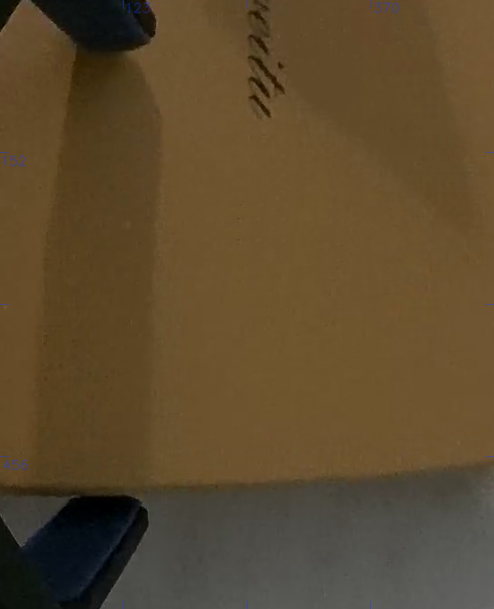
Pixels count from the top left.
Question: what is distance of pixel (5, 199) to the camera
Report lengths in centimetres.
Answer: 11.8 centimetres.

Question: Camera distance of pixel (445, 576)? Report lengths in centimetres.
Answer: 18.7 centimetres.

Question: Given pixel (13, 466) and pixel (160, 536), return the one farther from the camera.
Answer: Pixel (160, 536).

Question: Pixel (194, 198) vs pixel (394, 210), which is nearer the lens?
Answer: Pixel (194, 198).

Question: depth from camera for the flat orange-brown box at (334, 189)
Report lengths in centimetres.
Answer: 14.8 centimetres.

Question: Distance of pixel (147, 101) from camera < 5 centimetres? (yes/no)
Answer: No.

